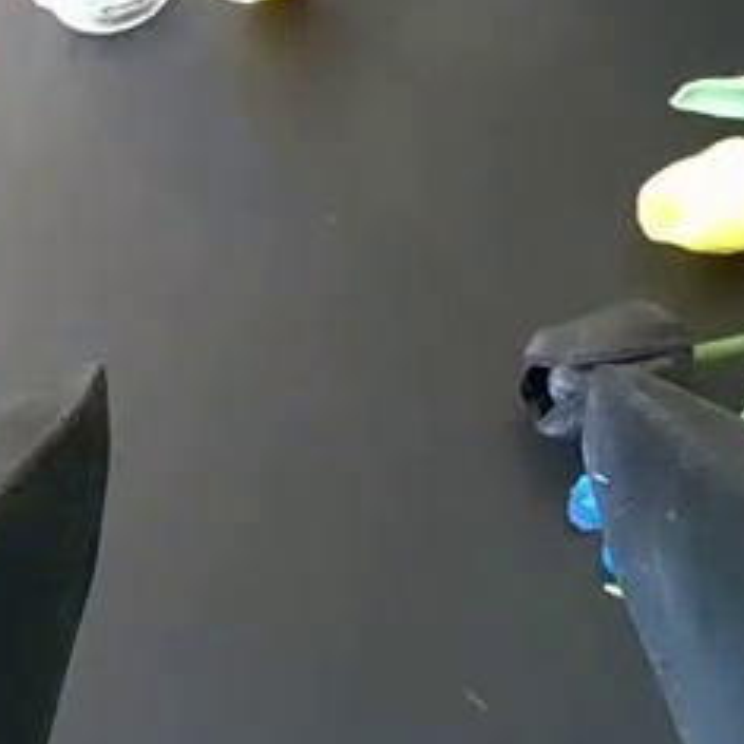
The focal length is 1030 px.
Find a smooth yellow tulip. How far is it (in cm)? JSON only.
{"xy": [720, 201], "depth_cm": 28.6}
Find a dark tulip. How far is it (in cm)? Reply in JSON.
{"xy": [628, 337], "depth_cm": 26.3}
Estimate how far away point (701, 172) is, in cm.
29.0
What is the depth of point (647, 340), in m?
0.262
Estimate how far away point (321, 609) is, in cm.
26.6
